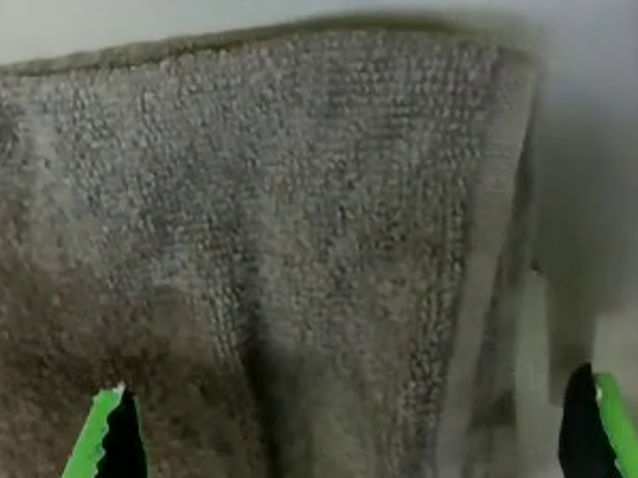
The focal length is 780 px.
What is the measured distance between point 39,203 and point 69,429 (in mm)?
52

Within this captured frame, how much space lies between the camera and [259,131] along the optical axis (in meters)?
0.13

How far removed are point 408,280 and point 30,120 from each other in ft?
0.24

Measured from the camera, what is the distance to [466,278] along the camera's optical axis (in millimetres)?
126

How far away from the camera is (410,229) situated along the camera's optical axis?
12.6 centimetres

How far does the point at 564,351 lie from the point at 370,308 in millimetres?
47

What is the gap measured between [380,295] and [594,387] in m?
0.04

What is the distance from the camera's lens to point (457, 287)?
0.13 m

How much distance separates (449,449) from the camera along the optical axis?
13.9 centimetres

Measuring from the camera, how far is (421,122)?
121mm

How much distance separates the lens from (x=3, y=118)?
0.14 meters

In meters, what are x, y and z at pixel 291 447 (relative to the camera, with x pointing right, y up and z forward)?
(-0.005, -0.041, 0.150)

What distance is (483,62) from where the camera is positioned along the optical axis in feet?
0.38

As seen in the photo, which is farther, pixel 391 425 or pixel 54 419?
pixel 54 419

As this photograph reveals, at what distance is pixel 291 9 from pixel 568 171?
0.06 m

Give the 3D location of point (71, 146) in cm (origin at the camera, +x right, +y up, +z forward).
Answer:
(-4.5, 1.7, 13.7)

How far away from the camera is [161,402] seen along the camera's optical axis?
0.15 meters

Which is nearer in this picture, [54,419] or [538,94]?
[538,94]

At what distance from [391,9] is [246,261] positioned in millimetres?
52

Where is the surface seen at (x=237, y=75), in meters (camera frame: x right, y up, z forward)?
(-0.013, 0.027, 0.128)
